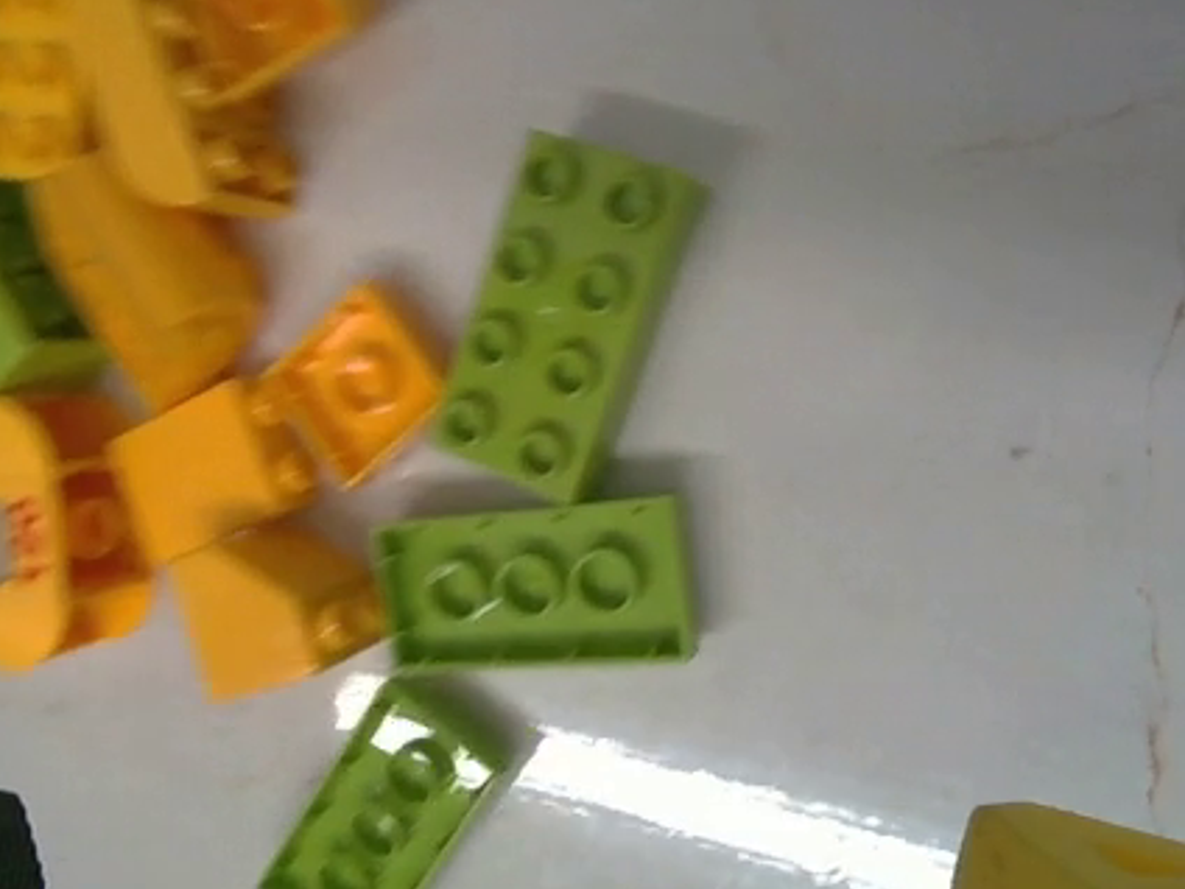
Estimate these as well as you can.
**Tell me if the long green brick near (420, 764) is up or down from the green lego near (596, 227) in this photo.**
down

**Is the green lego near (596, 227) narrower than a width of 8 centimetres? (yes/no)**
Yes

